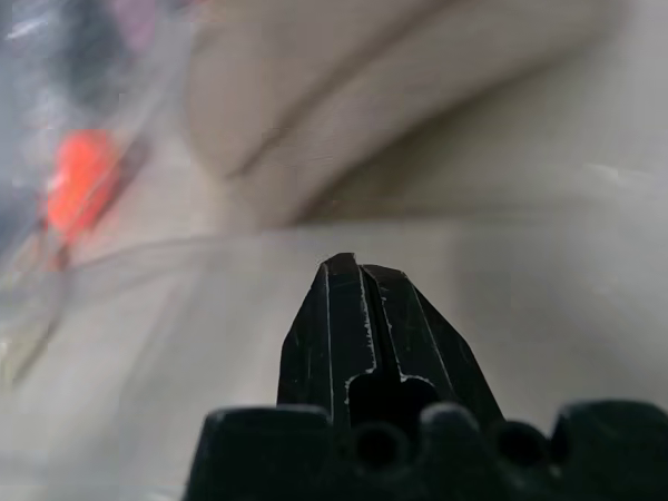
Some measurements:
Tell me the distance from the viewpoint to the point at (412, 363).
Roughly 64 mm
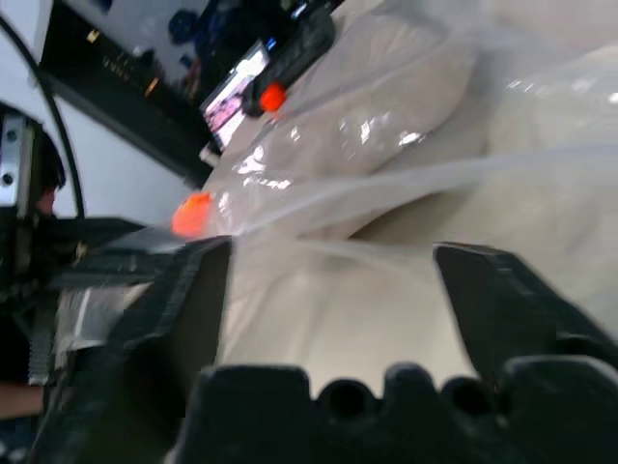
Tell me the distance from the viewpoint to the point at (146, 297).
Roughly 71 mm
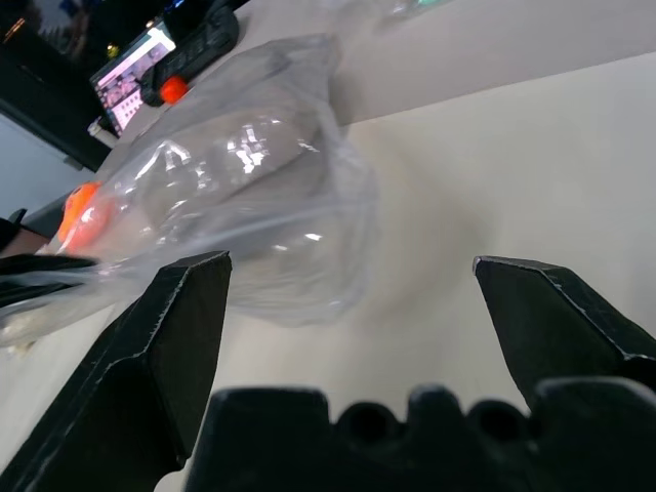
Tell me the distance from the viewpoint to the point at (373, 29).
Roughly 419 mm
